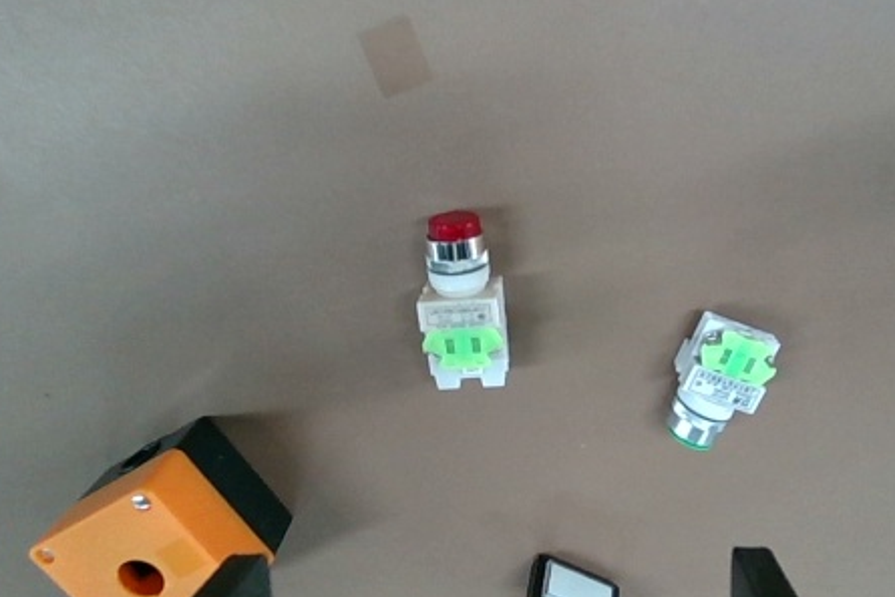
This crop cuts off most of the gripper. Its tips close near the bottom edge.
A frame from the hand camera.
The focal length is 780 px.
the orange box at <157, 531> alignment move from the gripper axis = 16.9 centimeters left, 7.0 centimeters down
